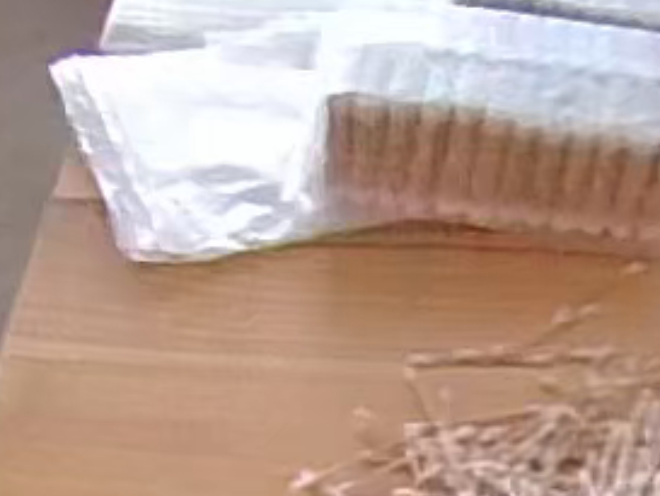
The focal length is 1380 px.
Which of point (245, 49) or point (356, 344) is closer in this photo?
point (356, 344)

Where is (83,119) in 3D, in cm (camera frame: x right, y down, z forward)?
(-13.3, -7.0, 78.0)

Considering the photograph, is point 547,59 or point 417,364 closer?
point 417,364

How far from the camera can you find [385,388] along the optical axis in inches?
25.24

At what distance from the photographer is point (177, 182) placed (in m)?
0.744

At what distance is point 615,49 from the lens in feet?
2.450

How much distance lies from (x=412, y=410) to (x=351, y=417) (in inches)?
1.09

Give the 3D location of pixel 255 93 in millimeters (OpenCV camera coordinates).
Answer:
(-43, -91, 829)

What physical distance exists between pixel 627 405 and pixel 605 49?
0.222 m

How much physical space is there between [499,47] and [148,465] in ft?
0.984

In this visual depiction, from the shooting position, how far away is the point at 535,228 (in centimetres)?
73.3

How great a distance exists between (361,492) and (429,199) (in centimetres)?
19.7

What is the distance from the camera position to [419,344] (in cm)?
66.8

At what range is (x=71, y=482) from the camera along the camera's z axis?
60.0 cm

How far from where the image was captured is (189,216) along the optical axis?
0.720 meters

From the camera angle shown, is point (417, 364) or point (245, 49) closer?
point (417, 364)

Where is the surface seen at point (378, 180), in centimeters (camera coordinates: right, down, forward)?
(2.5, -3.5, 72.2)

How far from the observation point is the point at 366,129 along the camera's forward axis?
2.316 feet

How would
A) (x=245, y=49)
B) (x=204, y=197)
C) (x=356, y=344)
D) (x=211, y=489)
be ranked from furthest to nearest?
1. (x=245, y=49)
2. (x=204, y=197)
3. (x=356, y=344)
4. (x=211, y=489)

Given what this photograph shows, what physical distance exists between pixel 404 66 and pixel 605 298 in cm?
15.9

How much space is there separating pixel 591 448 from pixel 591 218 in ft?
0.529

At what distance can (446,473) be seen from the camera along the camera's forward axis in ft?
1.932

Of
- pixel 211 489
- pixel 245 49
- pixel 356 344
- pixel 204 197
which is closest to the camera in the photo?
pixel 211 489
